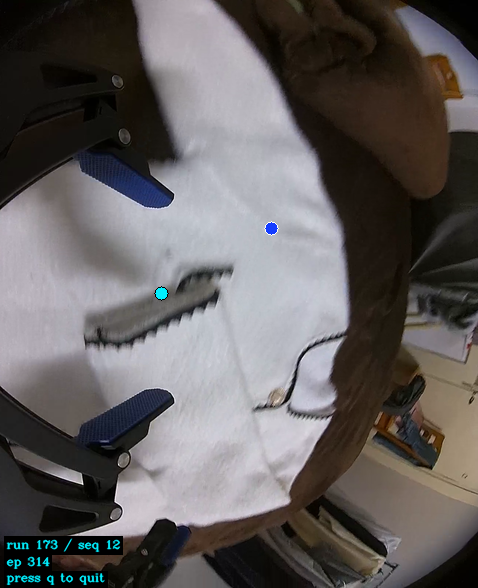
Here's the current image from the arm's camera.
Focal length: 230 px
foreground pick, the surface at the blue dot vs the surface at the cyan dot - The surface at the cyan dot.
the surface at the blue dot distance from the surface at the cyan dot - 4.5in.
